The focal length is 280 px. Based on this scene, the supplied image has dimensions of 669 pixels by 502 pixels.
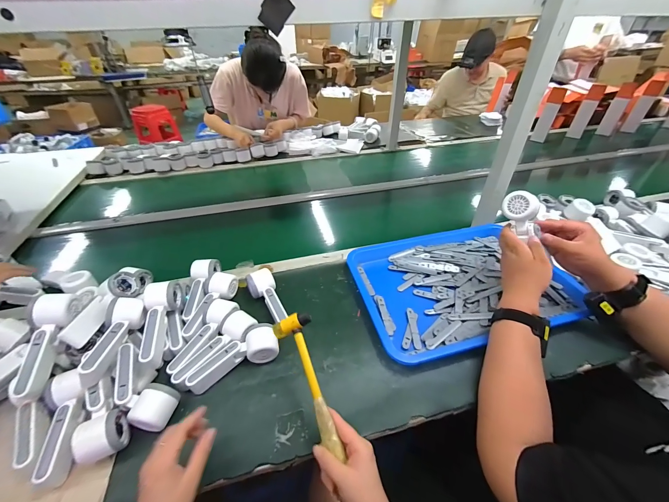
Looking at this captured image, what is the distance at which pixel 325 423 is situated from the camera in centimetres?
40.1

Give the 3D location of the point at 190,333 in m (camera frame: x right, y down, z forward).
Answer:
(-0.283, 0.161, 0.559)

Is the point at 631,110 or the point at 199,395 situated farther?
the point at 631,110

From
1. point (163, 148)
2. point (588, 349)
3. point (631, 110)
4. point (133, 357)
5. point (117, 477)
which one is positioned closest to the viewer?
point (117, 477)

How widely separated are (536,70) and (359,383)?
0.713 m

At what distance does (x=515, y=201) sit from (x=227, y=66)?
1350 millimetres

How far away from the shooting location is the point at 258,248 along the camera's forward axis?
5.179ft

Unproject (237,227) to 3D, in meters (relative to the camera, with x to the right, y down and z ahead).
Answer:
(-0.482, -0.117, 1.415)

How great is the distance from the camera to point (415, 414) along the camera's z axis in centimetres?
47.3

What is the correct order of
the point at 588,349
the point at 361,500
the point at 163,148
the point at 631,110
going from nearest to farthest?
the point at 361,500 → the point at 588,349 → the point at 163,148 → the point at 631,110

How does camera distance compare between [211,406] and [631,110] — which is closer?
[211,406]

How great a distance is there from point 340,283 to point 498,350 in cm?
35.5

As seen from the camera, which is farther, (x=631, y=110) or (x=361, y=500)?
(x=631, y=110)

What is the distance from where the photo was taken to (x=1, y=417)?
0.480m

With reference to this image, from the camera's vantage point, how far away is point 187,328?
1.857ft

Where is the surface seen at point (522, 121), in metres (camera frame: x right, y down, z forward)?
(0.427, -0.294, 0.646)

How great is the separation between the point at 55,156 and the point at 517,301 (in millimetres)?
1766

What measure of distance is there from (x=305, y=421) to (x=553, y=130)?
1.994 meters

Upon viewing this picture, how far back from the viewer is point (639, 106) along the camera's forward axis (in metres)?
1.474

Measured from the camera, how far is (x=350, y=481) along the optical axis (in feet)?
1.193

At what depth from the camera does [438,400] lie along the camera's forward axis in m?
0.487

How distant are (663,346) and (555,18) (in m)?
0.664

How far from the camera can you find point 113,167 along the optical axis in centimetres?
119.4
